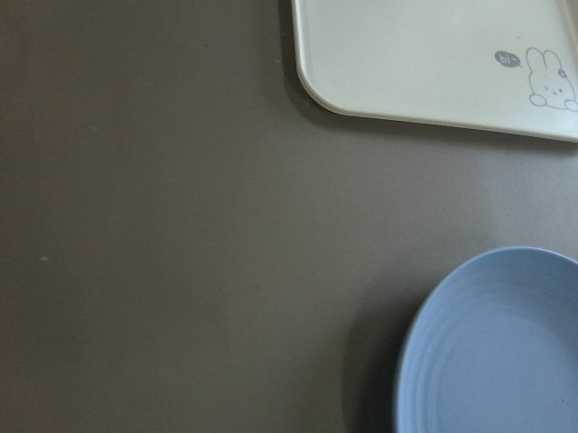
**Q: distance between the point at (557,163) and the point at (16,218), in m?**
Straight line: 0.400 m.

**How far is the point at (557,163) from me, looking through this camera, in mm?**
Around 357 mm.

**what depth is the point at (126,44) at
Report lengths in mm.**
The depth is 268 mm.

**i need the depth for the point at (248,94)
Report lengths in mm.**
Somewhere near 285 mm.

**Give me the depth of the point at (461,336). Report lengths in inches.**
I'd say 10.8 in.

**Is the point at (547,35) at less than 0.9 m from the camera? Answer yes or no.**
Yes

